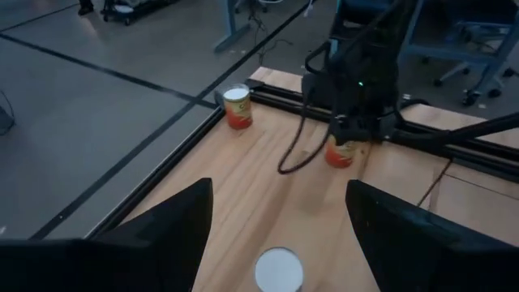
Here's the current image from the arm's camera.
Input: Quick check: width of the orange can seen at x=237, y=94? (Unit: centimeters) Reply in plain English.
Output: Around 6.4 cm, I'd say.
Input: From end to end, how long is the orange can seen at x=237, y=94? (Unit: centimeters) Reply in plain English.
Output: It's 11.3 cm long.
Input: Looking at this photo, what's the depth of the orange can seen at x=237, y=94? (Unit: centimeters) Reply in plain English.
Output: Maybe 65.2 cm.
